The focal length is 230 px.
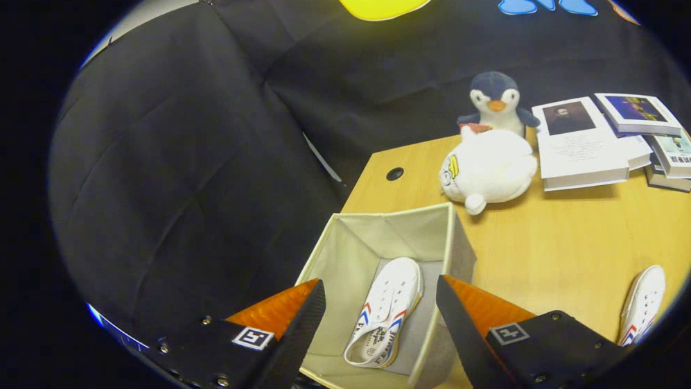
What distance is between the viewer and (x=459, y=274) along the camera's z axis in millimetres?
226

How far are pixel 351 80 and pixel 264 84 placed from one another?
0.42 meters

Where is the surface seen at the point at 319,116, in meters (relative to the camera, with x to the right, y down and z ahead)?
(-0.118, -0.367, 0.894)

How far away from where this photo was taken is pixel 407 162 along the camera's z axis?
670 millimetres

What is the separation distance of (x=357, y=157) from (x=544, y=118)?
2.489ft

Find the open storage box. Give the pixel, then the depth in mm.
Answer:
[414,226], 287 mm

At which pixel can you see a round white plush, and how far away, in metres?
[489, 170], 0.325 metres

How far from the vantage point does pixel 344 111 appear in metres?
0.81

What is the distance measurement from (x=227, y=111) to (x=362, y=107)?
533 mm

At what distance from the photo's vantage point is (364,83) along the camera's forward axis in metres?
0.68

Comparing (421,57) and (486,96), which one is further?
(421,57)

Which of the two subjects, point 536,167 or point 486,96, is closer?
point 536,167

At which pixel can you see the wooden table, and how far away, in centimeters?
[553, 254], 22.9 centimeters

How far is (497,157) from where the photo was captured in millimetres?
318

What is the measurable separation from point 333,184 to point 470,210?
79.2cm

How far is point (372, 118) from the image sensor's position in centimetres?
77.9

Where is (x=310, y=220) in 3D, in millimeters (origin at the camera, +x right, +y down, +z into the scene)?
(-163, 136, 1021)

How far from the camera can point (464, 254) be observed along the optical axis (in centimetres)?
25.1

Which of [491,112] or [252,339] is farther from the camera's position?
[491,112]

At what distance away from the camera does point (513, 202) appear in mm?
341
